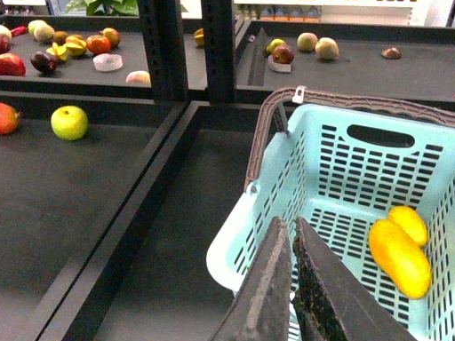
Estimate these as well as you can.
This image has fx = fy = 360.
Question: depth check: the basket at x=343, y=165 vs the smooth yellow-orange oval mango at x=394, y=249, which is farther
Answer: I think the basket.

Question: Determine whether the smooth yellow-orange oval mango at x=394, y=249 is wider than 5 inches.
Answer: nope

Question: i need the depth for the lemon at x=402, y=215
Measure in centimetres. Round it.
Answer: 59 centimetres, roughly.

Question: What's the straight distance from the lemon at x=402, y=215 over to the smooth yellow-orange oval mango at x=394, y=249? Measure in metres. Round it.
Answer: Around 0.08 metres.

